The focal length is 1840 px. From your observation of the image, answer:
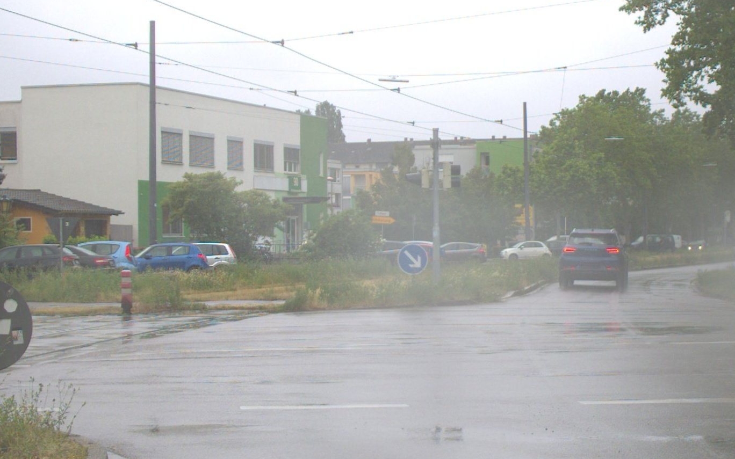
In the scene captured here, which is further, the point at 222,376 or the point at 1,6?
the point at 222,376

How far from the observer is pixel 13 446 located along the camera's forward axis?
11306mm

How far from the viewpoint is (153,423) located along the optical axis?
47.2 feet

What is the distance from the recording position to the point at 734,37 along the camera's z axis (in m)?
51.1

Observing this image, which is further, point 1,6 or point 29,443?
point 29,443

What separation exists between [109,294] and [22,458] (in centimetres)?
3027

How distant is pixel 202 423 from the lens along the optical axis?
14284 millimetres

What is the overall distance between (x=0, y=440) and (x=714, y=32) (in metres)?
41.2

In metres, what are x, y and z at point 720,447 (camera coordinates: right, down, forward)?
(2.44, 1.50, 12.66)

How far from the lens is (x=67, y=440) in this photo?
11.9 metres

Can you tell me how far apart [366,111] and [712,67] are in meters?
23.0

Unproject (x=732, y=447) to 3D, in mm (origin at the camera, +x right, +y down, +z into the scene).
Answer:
(2545, 1512, 12777)

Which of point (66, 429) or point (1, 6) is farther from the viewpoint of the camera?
point (66, 429)

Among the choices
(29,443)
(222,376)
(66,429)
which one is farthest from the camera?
(222,376)

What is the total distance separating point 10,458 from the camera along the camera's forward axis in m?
11.2

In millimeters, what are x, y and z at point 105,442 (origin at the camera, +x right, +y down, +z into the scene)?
(-1754, 1416, 12329)

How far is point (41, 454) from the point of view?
10875 mm

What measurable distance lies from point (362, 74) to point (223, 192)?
4207 centimetres

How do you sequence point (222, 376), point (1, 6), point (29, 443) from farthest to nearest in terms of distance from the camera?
point (222, 376)
point (29, 443)
point (1, 6)

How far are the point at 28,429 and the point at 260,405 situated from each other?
4.19 m

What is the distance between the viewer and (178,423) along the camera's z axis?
562 inches

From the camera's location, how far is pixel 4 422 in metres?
11.7

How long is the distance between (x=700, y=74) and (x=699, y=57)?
0.73 meters
